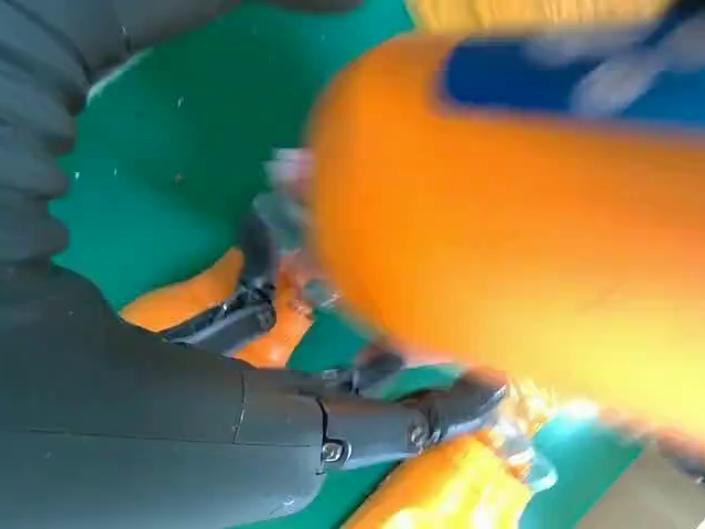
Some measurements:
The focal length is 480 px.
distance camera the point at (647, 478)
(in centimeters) 65.5 cm
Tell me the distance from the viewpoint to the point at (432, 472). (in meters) 0.362 m
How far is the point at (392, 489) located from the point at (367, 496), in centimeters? 2.8 cm
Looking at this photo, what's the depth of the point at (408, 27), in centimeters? 28.0 cm
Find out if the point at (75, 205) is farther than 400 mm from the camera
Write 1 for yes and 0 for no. 0
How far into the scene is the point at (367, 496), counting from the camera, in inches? 14.9 in
